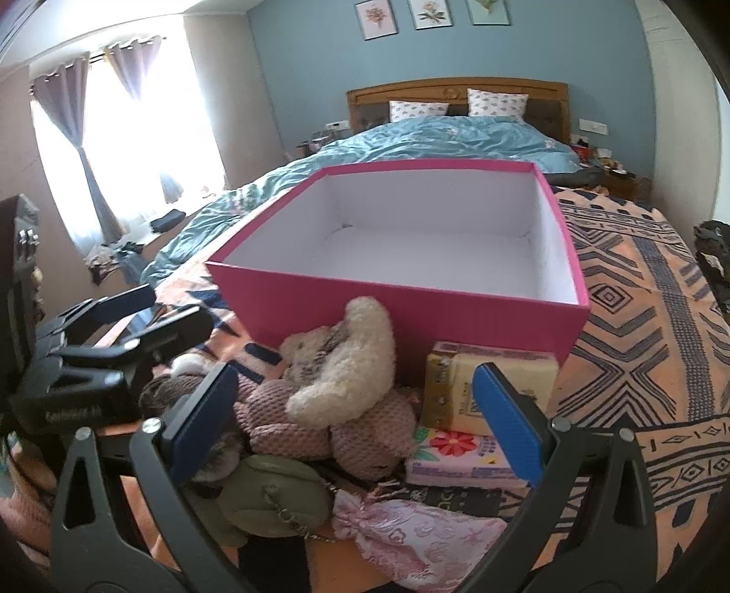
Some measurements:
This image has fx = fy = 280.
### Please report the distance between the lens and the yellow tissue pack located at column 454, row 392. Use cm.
14.3 centimeters

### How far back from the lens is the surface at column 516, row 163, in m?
0.263 meters

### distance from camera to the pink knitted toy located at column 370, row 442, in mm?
133 millimeters

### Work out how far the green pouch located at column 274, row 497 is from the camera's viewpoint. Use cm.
11.2 centimeters

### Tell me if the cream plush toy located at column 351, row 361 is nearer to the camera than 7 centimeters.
no

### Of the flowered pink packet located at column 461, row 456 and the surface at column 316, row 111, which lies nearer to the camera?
the flowered pink packet located at column 461, row 456

